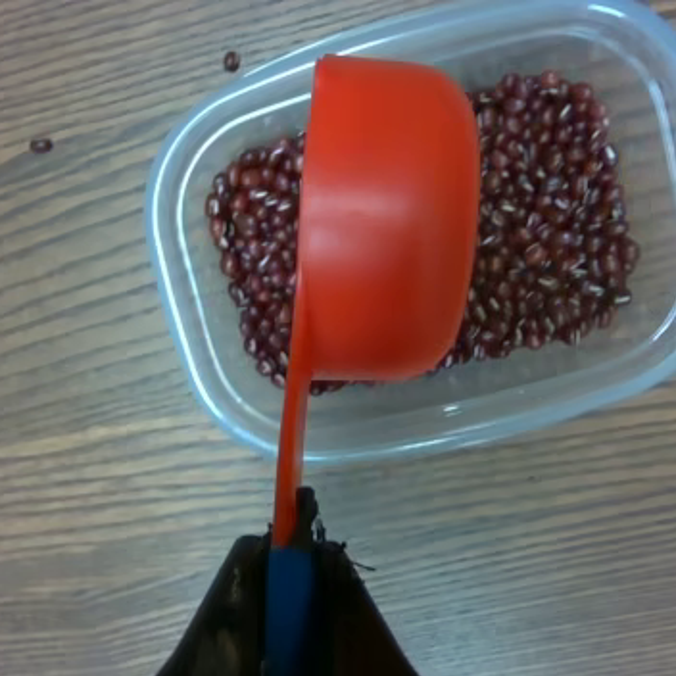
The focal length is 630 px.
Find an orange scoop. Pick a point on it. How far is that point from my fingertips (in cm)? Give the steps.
Where the fingertips would meet: pixel (304, 572), depth ≈ 9.5 cm
Orange scoop: pixel (390, 164), depth ≈ 9.7 cm
Ahead = object depth - fingertip depth = 9.7 - 9.5 = 0.2 cm
Right of the fingertips ≈ 1.3 cm
Down from the fingertips ≈ -6.3 cm
Distance = √(ahead² + right² + down²) = √(0.2² + 1.3² + (-6.3)²) = 6.4 cm
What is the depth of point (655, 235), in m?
0.189
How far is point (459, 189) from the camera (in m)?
0.100
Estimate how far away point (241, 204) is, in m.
0.202
